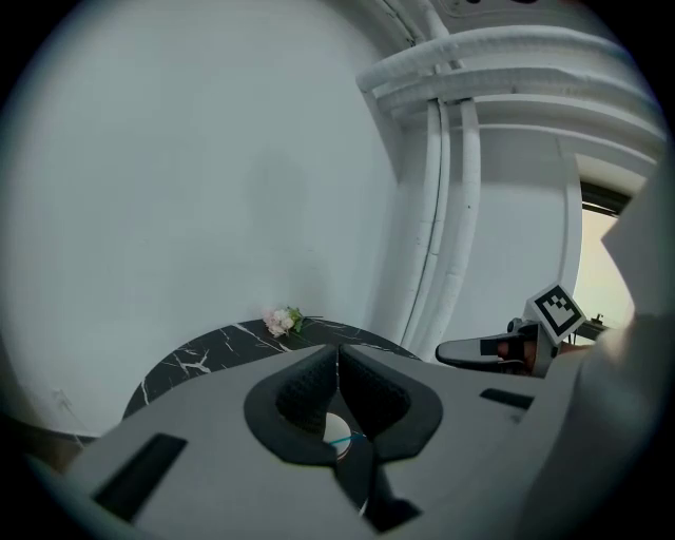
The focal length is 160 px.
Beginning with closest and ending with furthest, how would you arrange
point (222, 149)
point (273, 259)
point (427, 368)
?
point (427, 368)
point (222, 149)
point (273, 259)

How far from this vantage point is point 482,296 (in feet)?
2.37

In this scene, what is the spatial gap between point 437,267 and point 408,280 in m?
0.16

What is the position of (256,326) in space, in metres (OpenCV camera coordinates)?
(-0.312, 0.226, 0.563)

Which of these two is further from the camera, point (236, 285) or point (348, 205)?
point (348, 205)

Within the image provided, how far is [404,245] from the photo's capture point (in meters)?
1.06

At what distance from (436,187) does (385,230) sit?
445mm

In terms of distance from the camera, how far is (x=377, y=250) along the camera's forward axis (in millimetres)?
1056

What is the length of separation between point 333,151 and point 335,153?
14 millimetres

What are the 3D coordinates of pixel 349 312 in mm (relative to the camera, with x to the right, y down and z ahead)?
(81, 288, 1010)

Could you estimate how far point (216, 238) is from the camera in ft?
1.45

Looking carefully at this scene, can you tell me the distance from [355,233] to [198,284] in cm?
76.2

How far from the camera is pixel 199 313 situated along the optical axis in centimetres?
44.1

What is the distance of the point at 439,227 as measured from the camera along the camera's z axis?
0.69m

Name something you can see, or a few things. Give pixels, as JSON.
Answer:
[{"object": "cup", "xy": [339, 430]}]

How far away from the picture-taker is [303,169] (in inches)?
22.97

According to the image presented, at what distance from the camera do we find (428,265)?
73.3cm

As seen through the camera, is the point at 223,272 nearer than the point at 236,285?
Yes
